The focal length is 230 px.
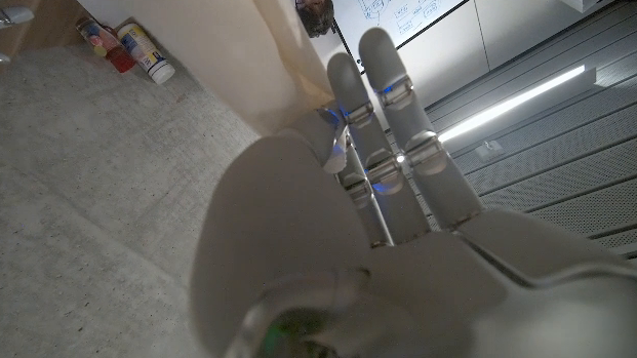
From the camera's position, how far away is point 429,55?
6.723 feet

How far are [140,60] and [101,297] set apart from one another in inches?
35.38

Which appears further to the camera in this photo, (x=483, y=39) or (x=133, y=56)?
(x=483, y=39)

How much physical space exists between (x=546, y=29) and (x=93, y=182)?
300.6 cm

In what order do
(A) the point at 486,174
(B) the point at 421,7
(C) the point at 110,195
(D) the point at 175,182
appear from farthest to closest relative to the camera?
(B) the point at 421,7 → (A) the point at 486,174 → (D) the point at 175,182 → (C) the point at 110,195

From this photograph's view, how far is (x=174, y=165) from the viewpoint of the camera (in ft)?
3.284

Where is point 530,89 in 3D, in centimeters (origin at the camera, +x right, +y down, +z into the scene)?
(129.9, -50.0, 142.8)

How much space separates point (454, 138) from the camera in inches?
62.75

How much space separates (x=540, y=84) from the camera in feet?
4.629

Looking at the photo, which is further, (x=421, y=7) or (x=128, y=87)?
(x=421, y=7)

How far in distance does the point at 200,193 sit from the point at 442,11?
1959mm

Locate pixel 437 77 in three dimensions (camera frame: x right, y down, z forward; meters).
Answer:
(1.086, -0.850, 2.126)

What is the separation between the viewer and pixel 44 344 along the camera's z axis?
51.4 cm

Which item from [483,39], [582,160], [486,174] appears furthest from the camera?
[483,39]

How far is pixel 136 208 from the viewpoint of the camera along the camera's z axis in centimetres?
79.8

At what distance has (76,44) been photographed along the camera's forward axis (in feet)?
2.837

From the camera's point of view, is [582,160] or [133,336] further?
[582,160]

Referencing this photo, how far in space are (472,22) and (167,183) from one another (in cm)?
241.6

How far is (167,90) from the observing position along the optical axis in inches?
44.99

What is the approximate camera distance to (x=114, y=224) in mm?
724

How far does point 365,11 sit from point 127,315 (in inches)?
81.52

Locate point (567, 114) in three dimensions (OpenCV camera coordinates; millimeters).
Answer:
(1415, -335, 1323)

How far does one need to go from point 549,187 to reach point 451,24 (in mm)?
1461
